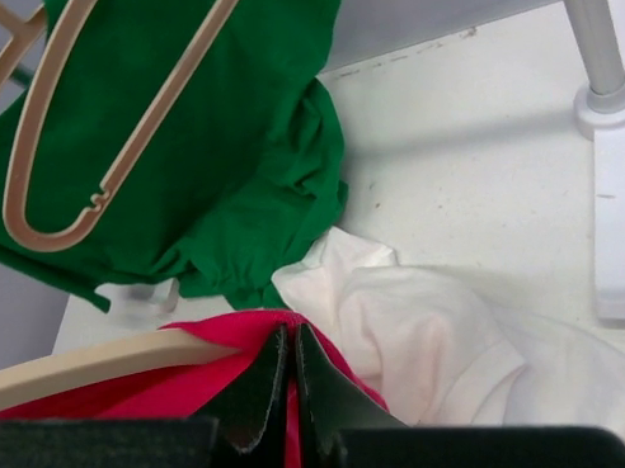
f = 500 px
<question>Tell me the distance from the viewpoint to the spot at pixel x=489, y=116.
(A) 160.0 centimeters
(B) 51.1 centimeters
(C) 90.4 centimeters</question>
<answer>B</answer>
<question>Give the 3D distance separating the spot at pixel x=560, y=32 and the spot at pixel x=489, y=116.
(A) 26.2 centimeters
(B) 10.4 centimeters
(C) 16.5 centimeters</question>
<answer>B</answer>
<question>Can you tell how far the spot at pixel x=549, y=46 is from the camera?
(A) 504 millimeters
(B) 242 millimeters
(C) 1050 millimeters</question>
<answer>A</answer>
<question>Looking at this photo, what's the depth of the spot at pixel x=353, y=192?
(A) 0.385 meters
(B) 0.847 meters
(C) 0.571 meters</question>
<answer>C</answer>
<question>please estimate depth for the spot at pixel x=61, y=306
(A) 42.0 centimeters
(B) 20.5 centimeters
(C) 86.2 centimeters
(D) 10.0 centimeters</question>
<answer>C</answer>
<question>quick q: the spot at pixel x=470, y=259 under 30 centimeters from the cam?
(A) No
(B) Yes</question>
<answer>A</answer>
